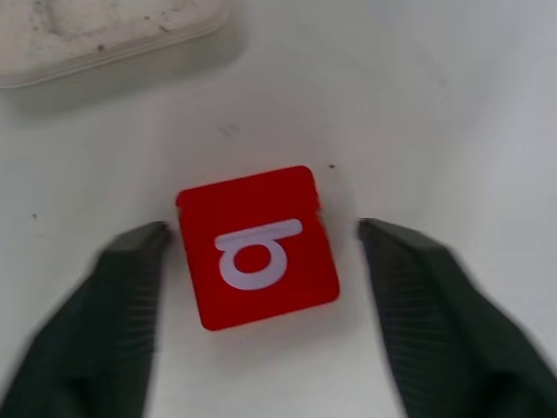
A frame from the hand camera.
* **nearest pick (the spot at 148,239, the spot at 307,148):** the spot at 148,239
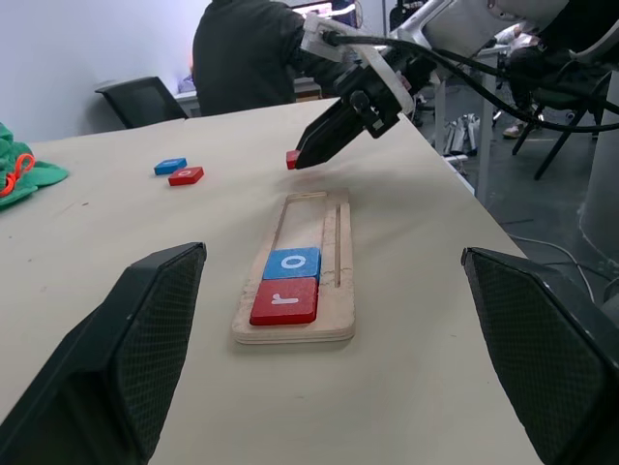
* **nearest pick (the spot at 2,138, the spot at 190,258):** the spot at 190,258
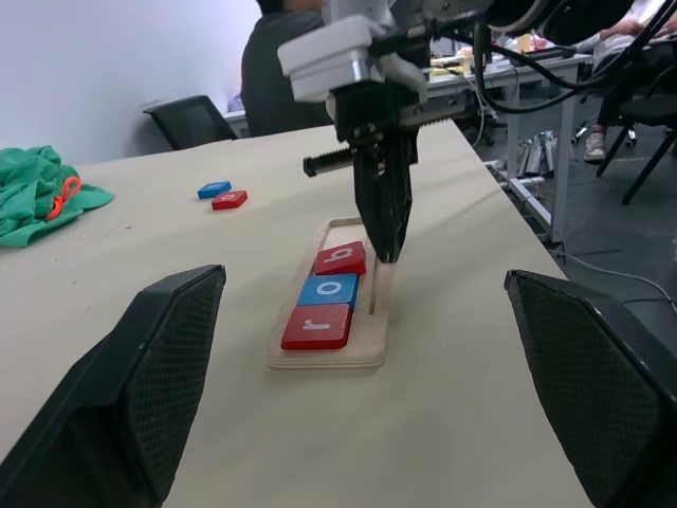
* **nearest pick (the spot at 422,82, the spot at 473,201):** the spot at 422,82
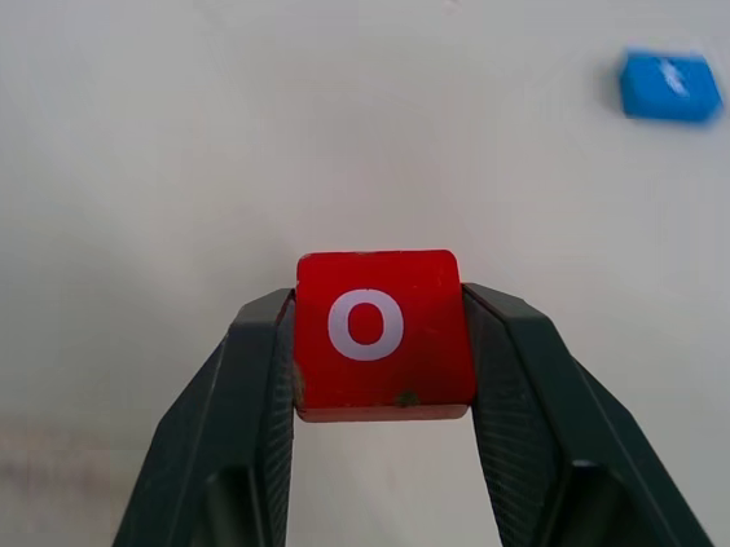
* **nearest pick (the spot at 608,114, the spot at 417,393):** the spot at 417,393
